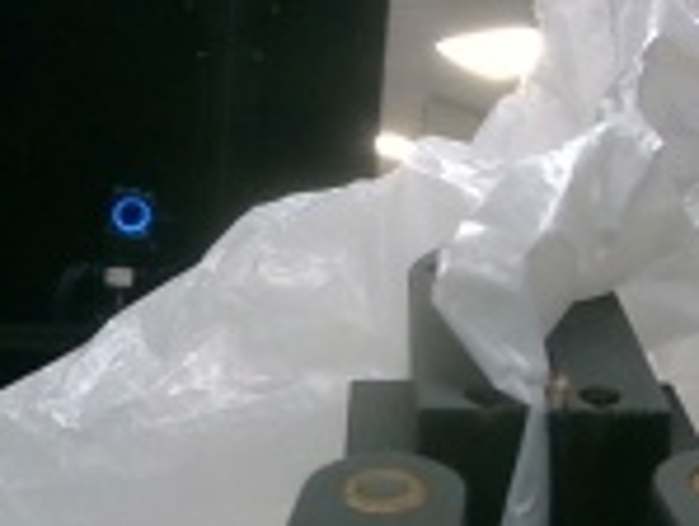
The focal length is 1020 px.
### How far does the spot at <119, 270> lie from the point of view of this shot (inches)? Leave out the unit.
63

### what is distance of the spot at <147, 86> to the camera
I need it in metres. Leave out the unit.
1.65

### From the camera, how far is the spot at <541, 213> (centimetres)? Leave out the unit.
10

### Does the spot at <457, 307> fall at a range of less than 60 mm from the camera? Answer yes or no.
no

